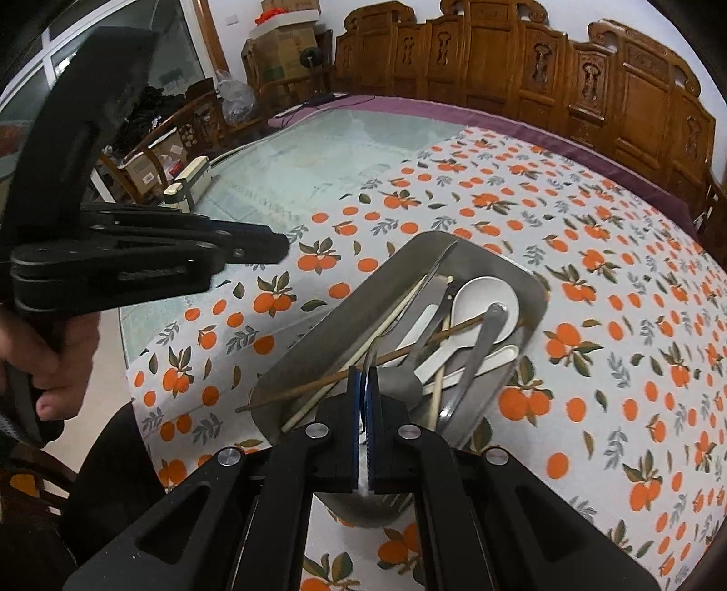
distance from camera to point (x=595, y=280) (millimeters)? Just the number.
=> 231
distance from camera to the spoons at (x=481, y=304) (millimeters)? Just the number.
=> 218
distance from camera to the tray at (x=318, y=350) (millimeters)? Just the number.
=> 203
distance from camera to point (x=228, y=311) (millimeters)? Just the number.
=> 285
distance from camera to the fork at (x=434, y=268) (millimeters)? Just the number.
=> 256
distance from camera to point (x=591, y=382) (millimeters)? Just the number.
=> 173
